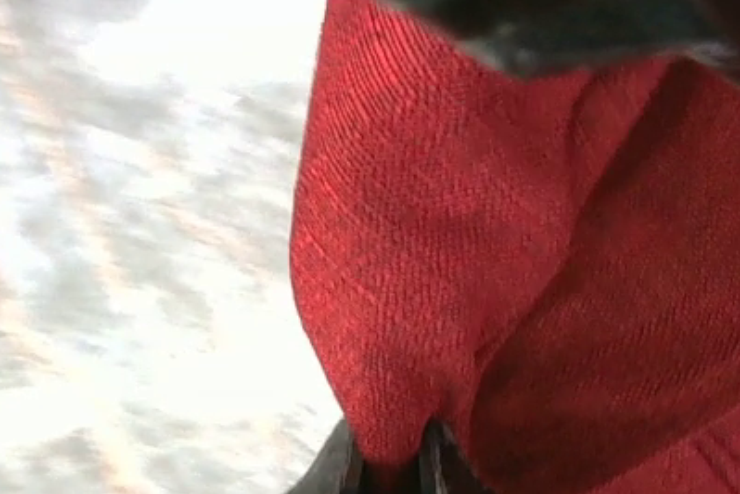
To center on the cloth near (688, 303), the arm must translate right.
